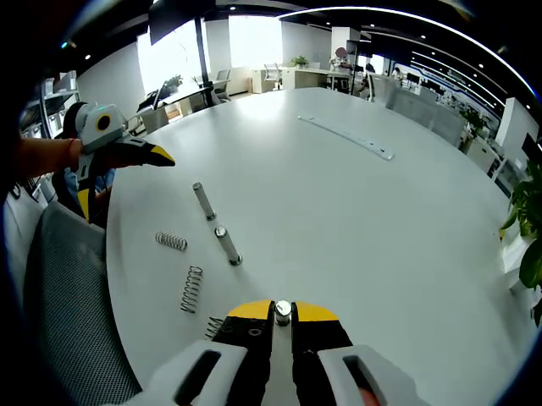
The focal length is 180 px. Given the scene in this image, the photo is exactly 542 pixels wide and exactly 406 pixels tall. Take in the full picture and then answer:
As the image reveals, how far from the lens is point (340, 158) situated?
33.0 centimetres

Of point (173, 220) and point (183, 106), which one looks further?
point (183, 106)

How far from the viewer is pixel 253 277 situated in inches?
7.22

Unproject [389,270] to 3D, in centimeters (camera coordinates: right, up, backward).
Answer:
(13.4, -6.5, -18.0)

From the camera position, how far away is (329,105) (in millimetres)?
601

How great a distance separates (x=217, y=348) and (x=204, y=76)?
1.09 meters

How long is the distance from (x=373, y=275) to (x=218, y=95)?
8.180ft

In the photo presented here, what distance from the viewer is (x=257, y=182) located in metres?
0.28

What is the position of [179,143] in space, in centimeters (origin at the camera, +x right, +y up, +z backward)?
(-27.6, 20.5, -41.7)

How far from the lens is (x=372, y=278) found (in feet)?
0.58

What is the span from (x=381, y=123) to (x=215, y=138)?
1.828 ft

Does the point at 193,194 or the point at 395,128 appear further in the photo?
the point at 395,128

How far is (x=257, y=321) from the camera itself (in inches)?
3.18

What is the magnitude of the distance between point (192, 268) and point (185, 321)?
6.5 centimetres

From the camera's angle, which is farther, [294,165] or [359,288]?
[294,165]

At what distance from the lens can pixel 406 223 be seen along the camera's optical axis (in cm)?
22.2

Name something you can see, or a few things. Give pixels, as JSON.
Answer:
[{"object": "grey mesh chair", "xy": [63, 287]}]

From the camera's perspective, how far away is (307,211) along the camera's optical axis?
242mm
